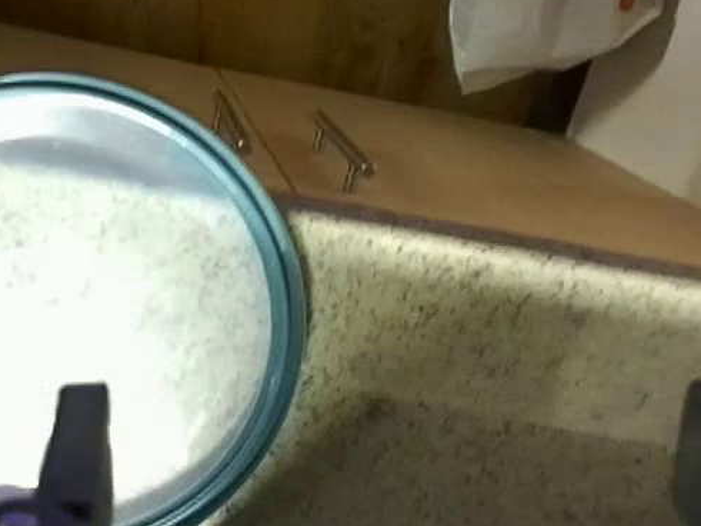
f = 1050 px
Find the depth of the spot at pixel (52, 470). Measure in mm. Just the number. 126
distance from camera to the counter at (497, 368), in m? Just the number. 0.653
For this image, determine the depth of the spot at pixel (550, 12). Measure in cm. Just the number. 118.6
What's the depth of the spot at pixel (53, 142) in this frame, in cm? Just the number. 54.1
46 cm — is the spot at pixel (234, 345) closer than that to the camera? Nope
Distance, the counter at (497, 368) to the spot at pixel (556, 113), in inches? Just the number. 33.2
